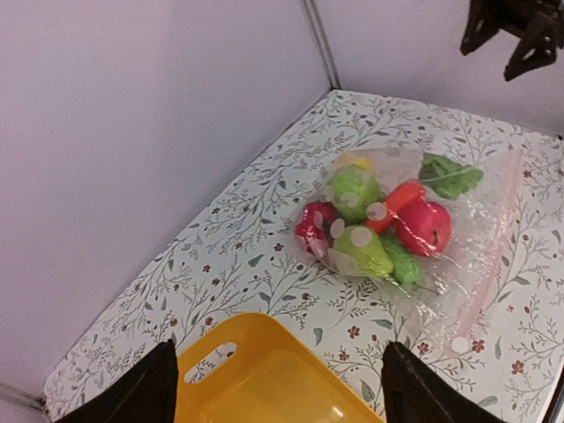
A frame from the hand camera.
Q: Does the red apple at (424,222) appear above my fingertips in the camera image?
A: Yes
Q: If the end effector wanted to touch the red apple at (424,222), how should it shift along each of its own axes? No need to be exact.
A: 0.18 m to the right / 0.08 m down / 0.24 m forward
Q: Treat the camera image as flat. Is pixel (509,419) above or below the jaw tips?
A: Below
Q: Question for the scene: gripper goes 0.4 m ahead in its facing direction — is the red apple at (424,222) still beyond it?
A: No
